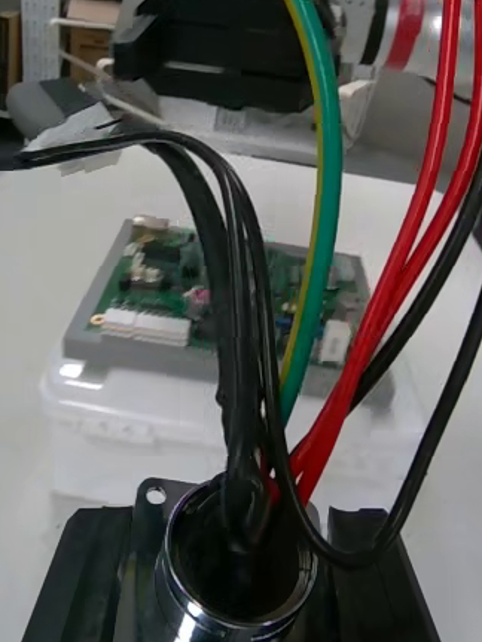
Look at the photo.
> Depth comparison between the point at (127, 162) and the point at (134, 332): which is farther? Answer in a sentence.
Of the point at (127, 162) and the point at (134, 332), the more distant from the viewpoint is the point at (127, 162).
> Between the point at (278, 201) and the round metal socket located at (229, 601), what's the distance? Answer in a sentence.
The point at (278, 201) and the round metal socket located at (229, 601) are 33.6 inches apart.
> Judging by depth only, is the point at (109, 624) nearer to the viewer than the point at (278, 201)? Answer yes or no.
yes
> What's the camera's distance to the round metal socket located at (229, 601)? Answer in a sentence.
Relative to the camera, the round metal socket located at (229, 601) sits at a depth of 3.6 inches.
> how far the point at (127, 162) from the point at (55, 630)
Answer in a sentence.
The 3D distance between the point at (127, 162) and the point at (55, 630) comes to 37.3 inches.
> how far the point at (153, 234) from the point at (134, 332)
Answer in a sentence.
The actual distance between the point at (153, 234) and the point at (134, 332) is close to 4.9 inches.
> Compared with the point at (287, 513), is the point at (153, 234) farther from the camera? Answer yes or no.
yes
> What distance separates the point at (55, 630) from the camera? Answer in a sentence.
The estimated depth of the point at (55, 630) from the camera is 3.4 inches.
